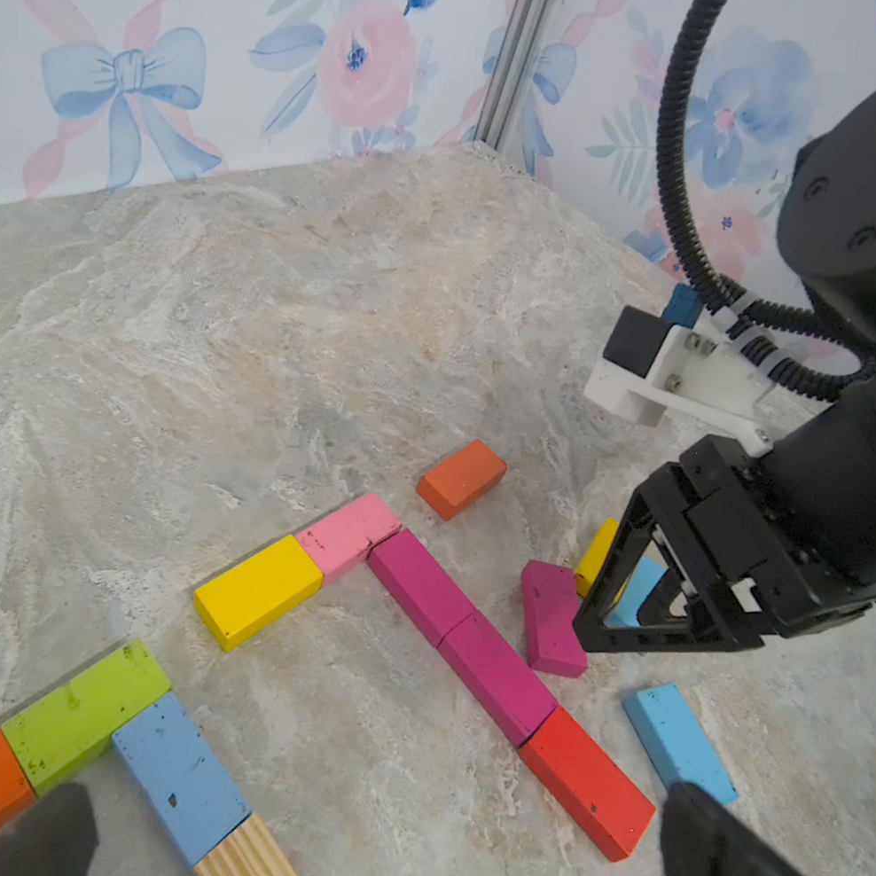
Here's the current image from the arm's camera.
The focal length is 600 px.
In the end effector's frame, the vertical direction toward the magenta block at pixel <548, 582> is down.
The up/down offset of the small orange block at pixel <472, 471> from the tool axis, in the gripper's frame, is 9.3 centimetres down.
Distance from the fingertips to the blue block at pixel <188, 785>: 18.2 centimetres.
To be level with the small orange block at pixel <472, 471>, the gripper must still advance 28.9 centimetres.
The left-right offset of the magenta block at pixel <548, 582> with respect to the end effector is 10.0 centimetres right.
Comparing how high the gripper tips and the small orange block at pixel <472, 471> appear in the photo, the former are lower.
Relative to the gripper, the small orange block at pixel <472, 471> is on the right.
